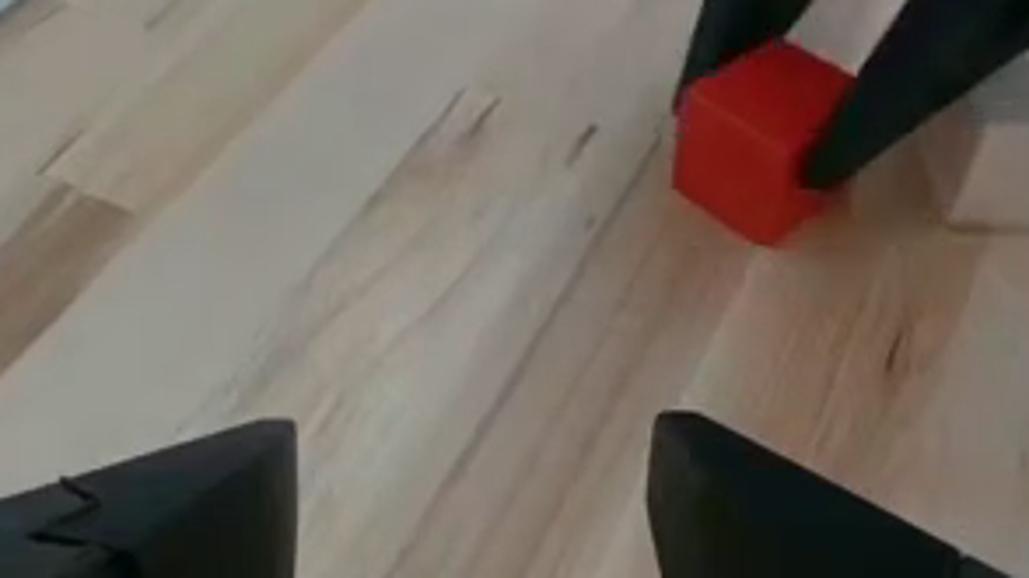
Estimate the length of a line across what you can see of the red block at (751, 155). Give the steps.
Physical size ≈ 4.4 cm
Edge pixels: (736, 231), (775, 42)
Size in pixels = √((775 − 736)² + (231 − 42)²) = 193 px
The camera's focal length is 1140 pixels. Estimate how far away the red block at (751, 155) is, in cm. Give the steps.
Distance = focal length × physical size ÷ size in pixels = 1140 × 4.4 ÷ 193 = 26.0 cm
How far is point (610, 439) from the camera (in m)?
0.226
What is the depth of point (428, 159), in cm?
28.8
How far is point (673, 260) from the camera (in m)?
0.257
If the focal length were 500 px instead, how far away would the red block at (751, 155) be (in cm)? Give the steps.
Distance = focal length × physical size ÷ size in pixels = 500 × 4.4 ÷ 193 = 11.4 cm
